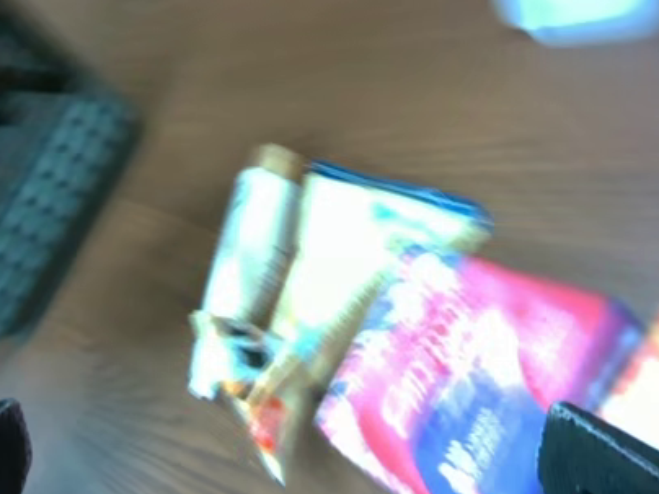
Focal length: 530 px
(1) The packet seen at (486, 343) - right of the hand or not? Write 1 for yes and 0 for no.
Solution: 1
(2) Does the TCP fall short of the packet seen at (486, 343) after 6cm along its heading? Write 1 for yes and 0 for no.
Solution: 1
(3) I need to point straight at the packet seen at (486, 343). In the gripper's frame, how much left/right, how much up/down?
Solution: right by 10.0cm and down by 8.4cm
